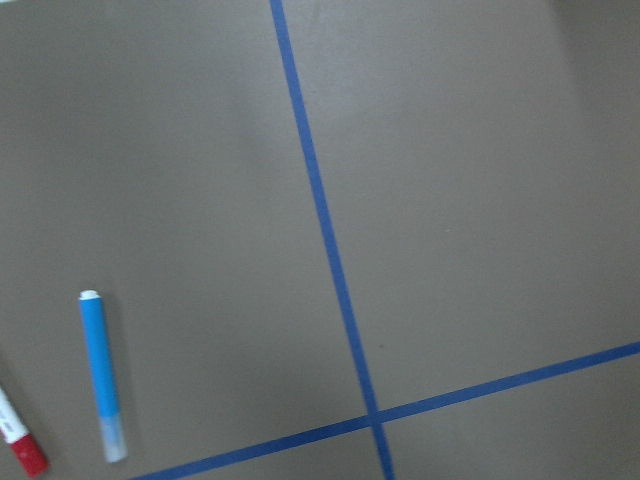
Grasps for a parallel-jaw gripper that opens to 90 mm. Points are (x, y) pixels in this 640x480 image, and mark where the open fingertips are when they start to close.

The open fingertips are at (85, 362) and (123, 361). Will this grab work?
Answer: Yes

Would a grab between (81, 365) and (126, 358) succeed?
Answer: Yes

